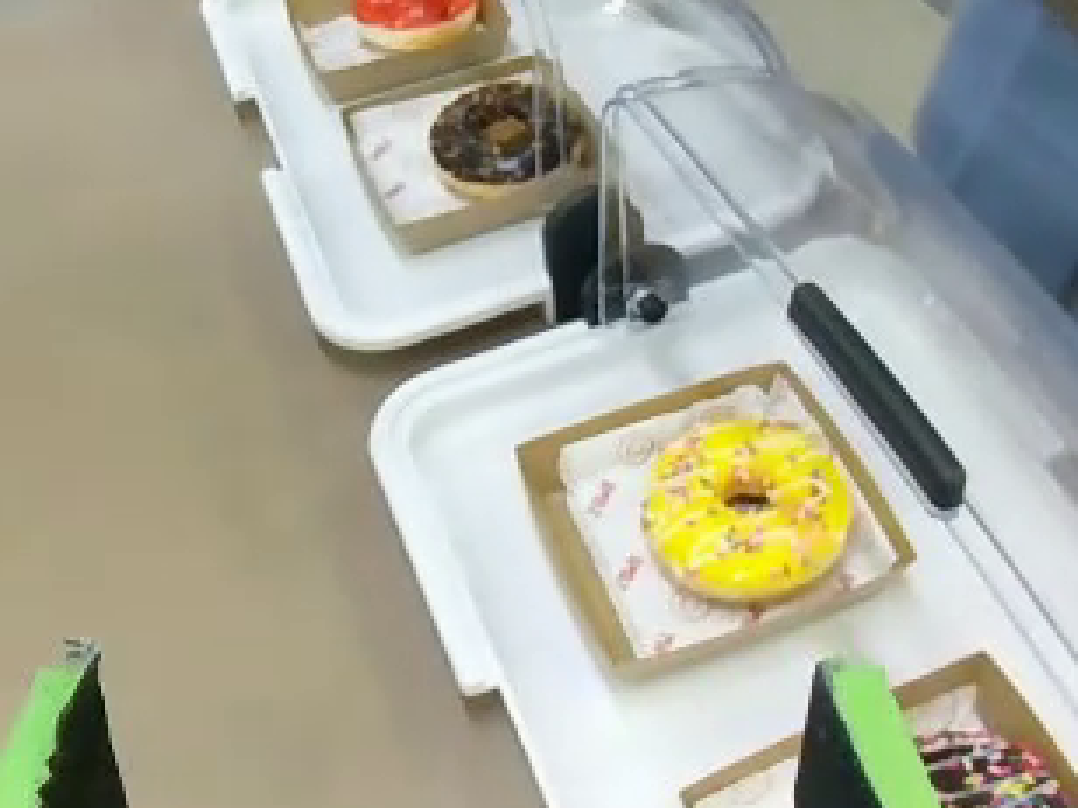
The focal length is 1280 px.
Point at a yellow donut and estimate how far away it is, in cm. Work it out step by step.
Pixel: (747, 512)
Edge pixels: (645, 512), (852, 512)
Apparent size = 852 - 645 = 207 px
True size: about 9.3 cm
Depth = focal length * true size / apparent size = 1280 * 9.3 / 207 = 57.5 cm
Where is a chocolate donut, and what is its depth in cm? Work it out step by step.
Pixel: (505, 134)
Edge pixels: (435, 166), (566, 105)
Apparent size = sqrt((566 - 435)^2 + (166 - 105)^2) = 145 px
True size: about 8.9 cm
Depth = focal length * true size / apparent size = 1280 * 8.9 / 145 = 78.6 cm
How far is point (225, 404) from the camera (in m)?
0.691
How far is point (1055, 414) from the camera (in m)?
0.373
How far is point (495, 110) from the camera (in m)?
0.780
